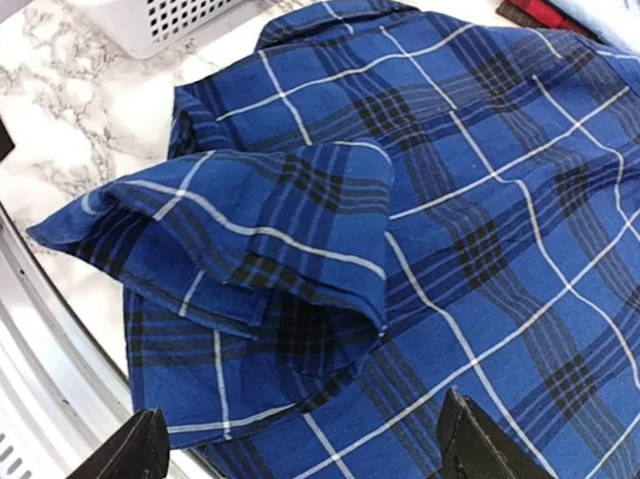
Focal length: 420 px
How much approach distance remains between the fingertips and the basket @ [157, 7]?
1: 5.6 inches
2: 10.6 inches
2
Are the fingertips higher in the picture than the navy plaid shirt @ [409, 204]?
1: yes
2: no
2
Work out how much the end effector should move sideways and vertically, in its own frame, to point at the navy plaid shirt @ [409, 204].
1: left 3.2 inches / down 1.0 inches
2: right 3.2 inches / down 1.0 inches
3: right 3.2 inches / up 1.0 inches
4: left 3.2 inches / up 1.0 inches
2
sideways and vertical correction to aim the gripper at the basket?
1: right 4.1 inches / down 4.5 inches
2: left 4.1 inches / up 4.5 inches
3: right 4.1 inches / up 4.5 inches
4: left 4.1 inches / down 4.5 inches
2
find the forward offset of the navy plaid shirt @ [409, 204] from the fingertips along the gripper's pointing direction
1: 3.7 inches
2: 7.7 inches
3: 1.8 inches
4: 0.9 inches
2
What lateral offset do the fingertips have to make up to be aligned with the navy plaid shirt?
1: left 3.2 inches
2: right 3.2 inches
2
